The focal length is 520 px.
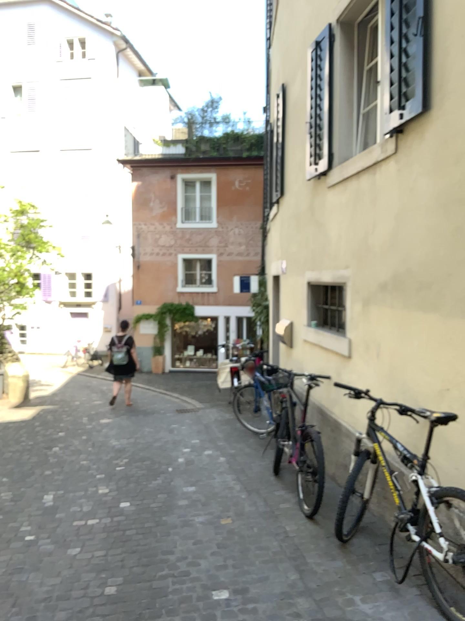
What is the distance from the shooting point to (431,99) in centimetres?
314

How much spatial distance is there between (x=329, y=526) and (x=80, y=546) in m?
1.75

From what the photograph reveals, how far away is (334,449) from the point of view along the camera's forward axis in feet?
15.5

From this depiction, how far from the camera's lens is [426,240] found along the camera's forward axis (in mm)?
3184

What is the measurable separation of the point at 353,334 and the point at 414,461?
1573 mm

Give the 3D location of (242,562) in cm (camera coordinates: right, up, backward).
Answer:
(5, -159, -327)

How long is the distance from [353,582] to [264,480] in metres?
1.91

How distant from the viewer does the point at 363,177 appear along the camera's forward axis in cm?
413

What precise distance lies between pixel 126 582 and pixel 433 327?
2.36 m

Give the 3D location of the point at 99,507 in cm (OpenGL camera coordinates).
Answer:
(-110, -163, -431)

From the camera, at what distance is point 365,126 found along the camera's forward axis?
4.53 metres

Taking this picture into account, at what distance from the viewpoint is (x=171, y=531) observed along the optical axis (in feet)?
12.4

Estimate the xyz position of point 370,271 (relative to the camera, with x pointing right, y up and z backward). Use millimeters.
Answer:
(1049, 283, -4008)

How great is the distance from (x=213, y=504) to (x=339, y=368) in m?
1.59

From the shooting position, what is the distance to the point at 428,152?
10.4 ft

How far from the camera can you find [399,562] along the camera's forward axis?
10.2 ft

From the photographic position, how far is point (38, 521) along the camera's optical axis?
4066 millimetres

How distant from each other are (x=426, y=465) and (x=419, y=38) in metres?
2.64
